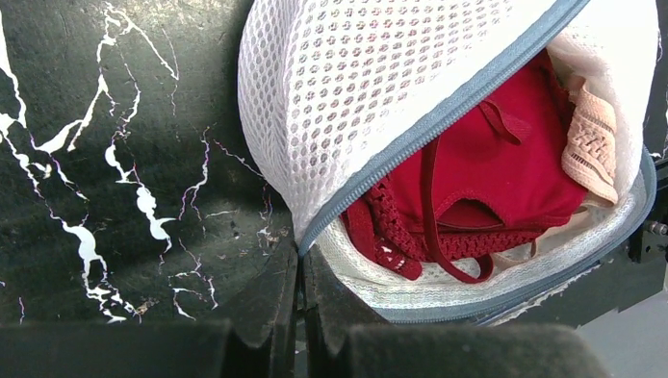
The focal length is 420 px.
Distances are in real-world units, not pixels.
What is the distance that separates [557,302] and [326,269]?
316 mm

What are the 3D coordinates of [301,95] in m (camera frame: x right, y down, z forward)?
(-0.009, -0.027, 0.120)

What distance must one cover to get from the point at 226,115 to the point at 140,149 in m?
0.044

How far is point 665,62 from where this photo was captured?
343 millimetres

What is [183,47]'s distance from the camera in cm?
19.0

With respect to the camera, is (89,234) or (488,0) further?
(89,234)

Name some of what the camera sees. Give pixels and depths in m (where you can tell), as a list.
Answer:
- white mesh laundry bag (358, 62)
- red bra (483, 178): 0.183 m

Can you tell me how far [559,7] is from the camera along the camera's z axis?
0.118 m

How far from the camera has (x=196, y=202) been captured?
208 mm

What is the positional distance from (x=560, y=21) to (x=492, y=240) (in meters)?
0.089

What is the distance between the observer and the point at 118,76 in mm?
181

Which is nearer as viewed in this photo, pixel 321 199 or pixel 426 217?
pixel 321 199

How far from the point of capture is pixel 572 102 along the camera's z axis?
0.194m

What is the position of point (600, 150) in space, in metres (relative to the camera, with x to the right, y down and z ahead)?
(0.116, -0.017, 0.189)

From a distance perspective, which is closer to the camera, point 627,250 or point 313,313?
point 313,313

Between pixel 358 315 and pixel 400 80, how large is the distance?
6.5cm

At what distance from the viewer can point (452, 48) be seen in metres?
0.116

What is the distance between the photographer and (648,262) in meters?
0.397
